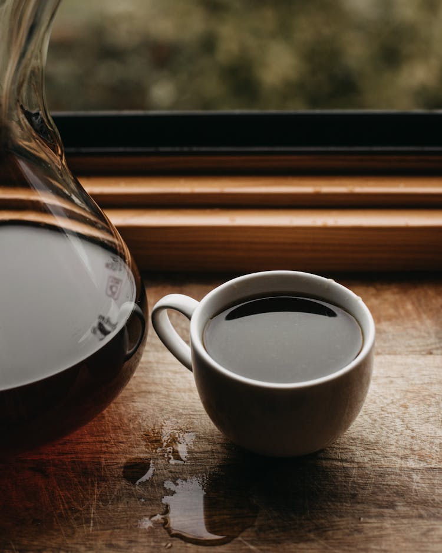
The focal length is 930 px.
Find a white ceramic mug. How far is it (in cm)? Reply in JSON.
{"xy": [267, 400], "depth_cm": 40.2}
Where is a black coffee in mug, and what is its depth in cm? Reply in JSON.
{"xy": [283, 339], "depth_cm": 44.5}
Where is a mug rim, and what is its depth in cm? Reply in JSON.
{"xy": [280, 385], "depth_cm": 39.9}
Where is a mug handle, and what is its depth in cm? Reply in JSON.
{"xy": [168, 326], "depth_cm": 46.3}
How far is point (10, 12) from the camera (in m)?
0.408
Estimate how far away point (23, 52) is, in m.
0.416
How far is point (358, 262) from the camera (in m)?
0.590
